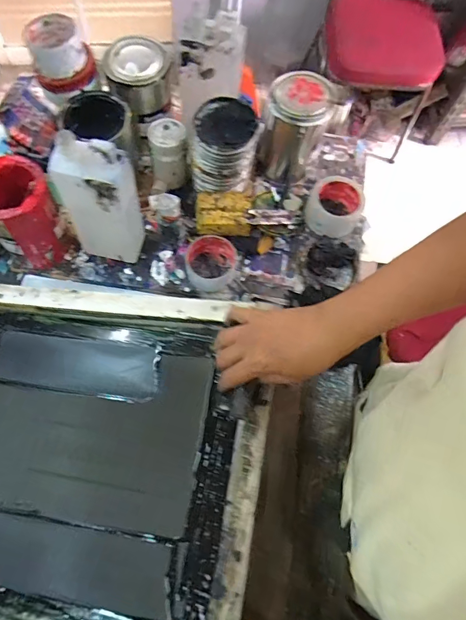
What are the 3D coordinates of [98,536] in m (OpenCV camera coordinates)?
(-0.171, 0.288, 0.455)

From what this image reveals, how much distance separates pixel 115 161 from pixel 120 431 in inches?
14.13

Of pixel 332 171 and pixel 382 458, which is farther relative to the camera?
pixel 332 171

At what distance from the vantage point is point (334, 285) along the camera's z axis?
2.348 feet

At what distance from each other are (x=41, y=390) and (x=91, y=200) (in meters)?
0.284

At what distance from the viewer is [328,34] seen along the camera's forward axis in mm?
1583

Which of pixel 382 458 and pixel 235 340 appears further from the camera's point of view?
pixel 235 340

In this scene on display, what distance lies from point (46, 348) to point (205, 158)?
392 mm

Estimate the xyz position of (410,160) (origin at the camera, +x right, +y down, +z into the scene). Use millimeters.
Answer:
(836, -702, 2054)

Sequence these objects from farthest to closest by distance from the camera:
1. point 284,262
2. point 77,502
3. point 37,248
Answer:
point 284,262
point 37,248
point 77,502

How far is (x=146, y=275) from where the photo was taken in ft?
2.226

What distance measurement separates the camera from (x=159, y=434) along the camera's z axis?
51.1 cm

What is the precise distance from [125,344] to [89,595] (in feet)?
1.054

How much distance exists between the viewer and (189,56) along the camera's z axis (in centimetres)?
64.1

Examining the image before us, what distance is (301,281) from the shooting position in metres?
0.714

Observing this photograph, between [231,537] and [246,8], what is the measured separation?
210.4cm

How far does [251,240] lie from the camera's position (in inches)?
28.58

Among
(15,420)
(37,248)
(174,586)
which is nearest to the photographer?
(174,586)

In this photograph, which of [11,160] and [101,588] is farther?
[11,160]

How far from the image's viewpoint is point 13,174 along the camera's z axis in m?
0.566

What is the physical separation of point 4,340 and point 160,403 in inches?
10.93

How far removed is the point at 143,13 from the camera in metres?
1.924

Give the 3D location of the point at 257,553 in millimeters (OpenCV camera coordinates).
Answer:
(34, 364, 554)
